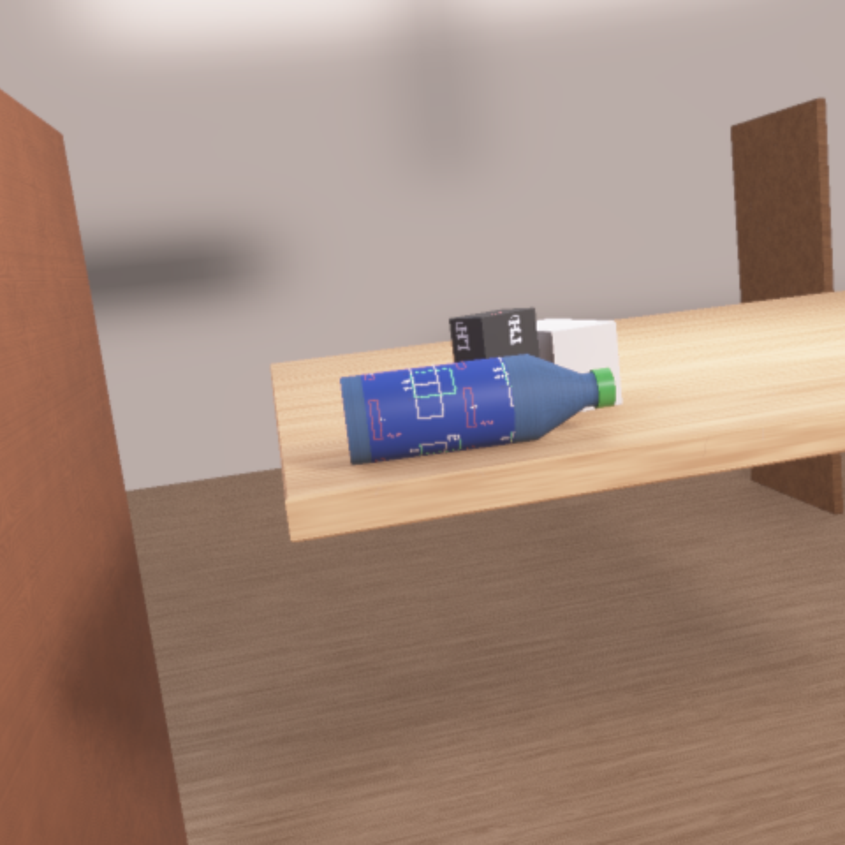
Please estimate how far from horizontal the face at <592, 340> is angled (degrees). 90 degrees
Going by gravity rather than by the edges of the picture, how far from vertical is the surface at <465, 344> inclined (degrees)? 0 degrees
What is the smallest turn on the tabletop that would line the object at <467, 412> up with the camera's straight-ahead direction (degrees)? 86 degrees
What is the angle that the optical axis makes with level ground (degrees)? 10 degrees
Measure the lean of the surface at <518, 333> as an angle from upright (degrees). 0 degrees
